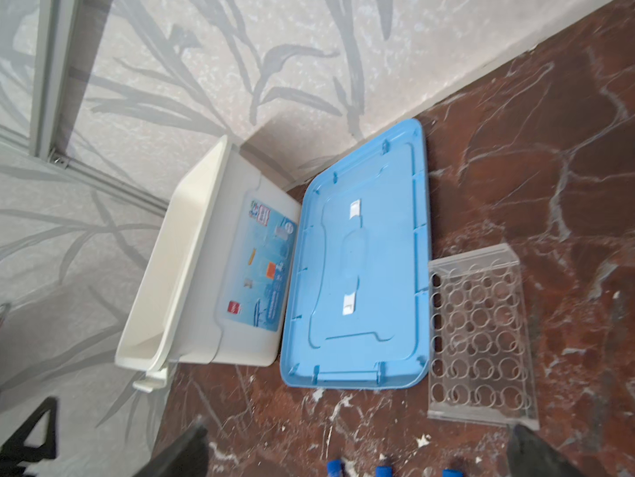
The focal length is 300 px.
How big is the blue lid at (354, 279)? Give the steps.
Actual size: about 33.6 cm
Opposite edges: (354, 388), (356, 149)
Apparent size = sqrt((356 - 354)^2 + (388 - 149)^2) = 239 px
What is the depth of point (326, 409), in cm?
37.4
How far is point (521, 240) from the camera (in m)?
0.278
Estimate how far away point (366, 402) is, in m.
0.337
